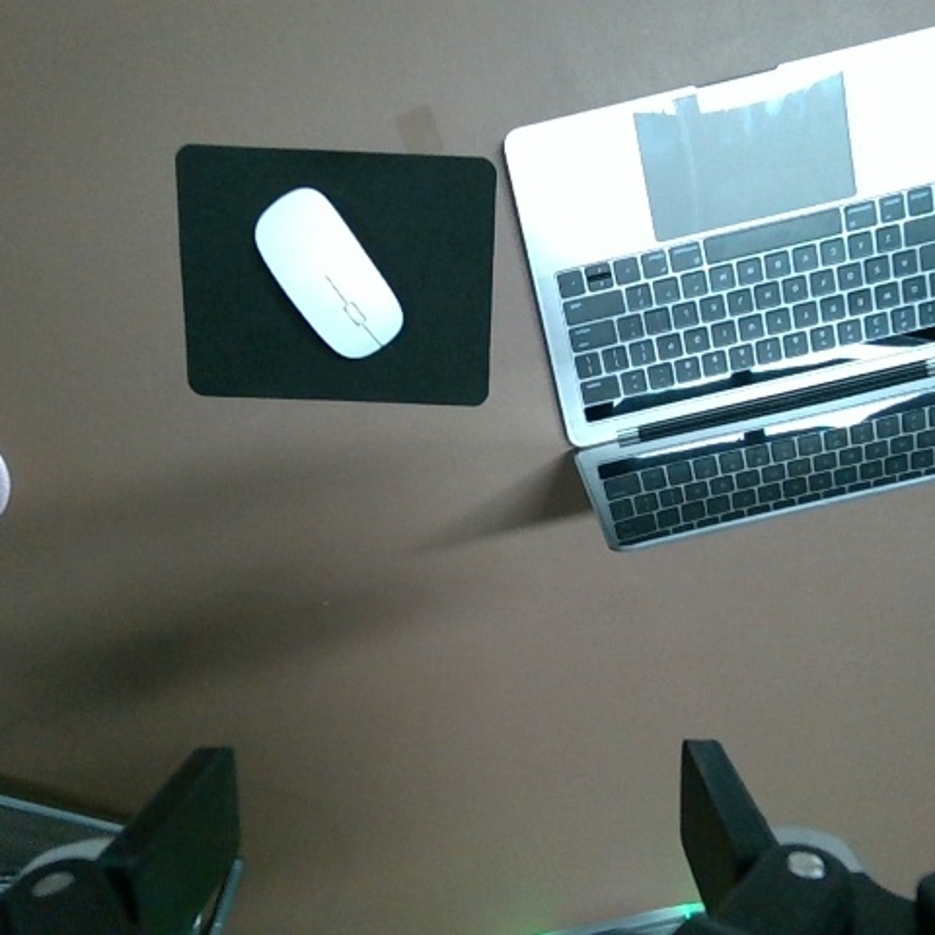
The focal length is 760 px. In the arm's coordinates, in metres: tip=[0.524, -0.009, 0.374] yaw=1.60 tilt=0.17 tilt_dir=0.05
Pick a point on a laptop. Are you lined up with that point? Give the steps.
Laptop: pixel (758, 248)
Going straight down, the gripper lands at: (493, 425)
Gap right in the image ≈ 0.177 m
Gap up in the image ≈ 0.117 m
Image right, in the arm's axes = (cos(yaw), sin(yaw)) = (cos(1.60), sin(1.60)) = (-0.029, 1.000)
Image up, in the arm's axes = (-sin(yaw), cos(yaw)) = (-1.000, -0.029)
Move = gap right × image right + gap up × image up = 0.177 × (-0.029, 1.000) + 0.117 × (-1.000, -0.029) = (-0.122, 0.174) m
New position = tip + move = (0.524, -0.009) + (-0.122, 0.174) = (0.402, 0.165) m
Distance to move = √((-0.122)² + 0.174²) = 0.213 m
Lined up (within 0.02 m)? 0.213 ≥ 0.02, so no
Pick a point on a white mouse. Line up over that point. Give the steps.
White mouse: pixel (312, 252)
Going straight down, the gripper lands at: (493, 425)
Gap right in the image ≈ -0.112 m
Gap up in the image ≈ 0.119 m
Image right, in the arm's axes = (cos(yaw), sin(yaw)) = (cos(1.60), sin(1.60)) = (-0.029, 1.000)
Image up, in the arm's axes = (-sin(yaw), cos(yaw)) = (-1.000, -0.029)
Move = gap right × image right + gap up × image up = -0.112 × (-0.029, 1.000) + 0.119 × (-1.000, -0.029) = (-0.116, -0.115) m
New position = tip + move = (0.524, -0.009) + (-0.116, -0.115) = (0.408, -0.124) m
Distance to move = √((-0.116)² + (-0.115)²) = 0.163 m
Lined up to begin with (within 0.02 m)? 0.163 ≥ 0.02, so no
